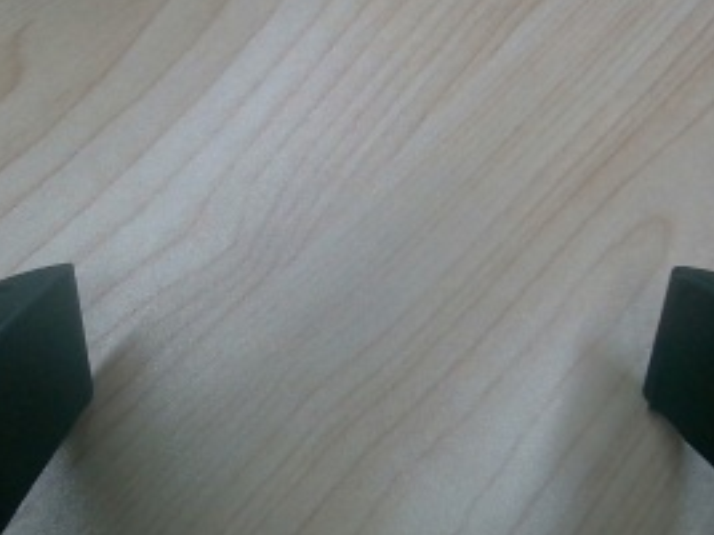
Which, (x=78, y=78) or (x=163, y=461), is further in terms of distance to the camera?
(x=78, y=78)

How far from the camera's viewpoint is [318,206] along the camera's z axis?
0.128m

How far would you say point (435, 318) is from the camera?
0.121 meters

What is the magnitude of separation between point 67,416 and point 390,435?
5.8 centimetres

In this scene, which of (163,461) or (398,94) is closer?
(163,461)

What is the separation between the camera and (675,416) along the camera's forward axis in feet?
0.302

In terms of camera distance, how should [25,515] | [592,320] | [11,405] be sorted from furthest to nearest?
[592,320]
[25,515]
[11,405]

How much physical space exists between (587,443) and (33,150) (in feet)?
0.436

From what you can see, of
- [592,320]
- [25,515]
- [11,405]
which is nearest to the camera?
[11,405]

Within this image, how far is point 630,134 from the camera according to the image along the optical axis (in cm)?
14.2

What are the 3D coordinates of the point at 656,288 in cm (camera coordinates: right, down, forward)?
(6.4, 0.5, 12.8)

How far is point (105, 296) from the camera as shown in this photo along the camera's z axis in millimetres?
116

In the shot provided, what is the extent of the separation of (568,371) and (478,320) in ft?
0.068

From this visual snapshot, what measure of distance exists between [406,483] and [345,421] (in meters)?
0.016

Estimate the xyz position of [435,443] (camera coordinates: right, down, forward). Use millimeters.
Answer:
(15, 34, 112)

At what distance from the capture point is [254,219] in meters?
0.125

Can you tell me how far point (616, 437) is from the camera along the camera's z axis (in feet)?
0.380

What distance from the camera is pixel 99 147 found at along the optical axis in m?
0.128

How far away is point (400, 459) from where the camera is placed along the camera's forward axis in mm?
110

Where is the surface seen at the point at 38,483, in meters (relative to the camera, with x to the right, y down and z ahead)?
(-0.059, 0.040, 0.101)

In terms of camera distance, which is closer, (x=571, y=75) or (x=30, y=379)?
(x=30, y=379)
